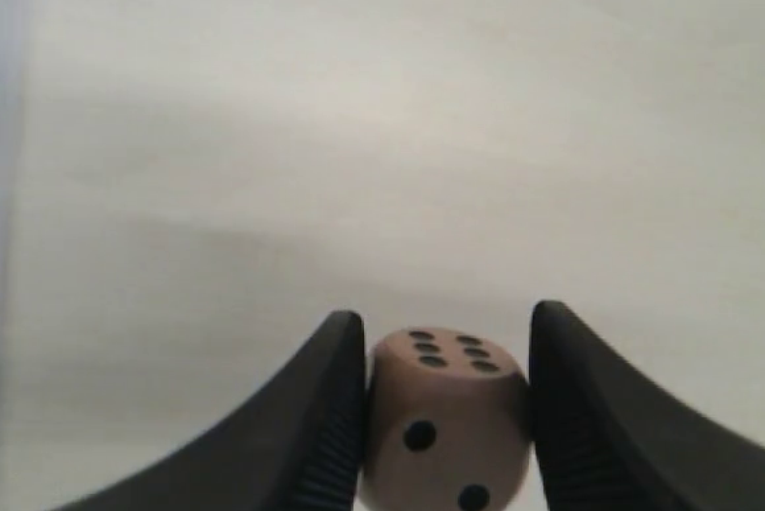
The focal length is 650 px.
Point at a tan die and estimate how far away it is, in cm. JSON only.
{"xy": [446, 428], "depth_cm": 10.3}
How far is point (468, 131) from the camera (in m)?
0.224
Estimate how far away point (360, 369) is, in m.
0.110
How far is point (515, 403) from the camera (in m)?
0.107
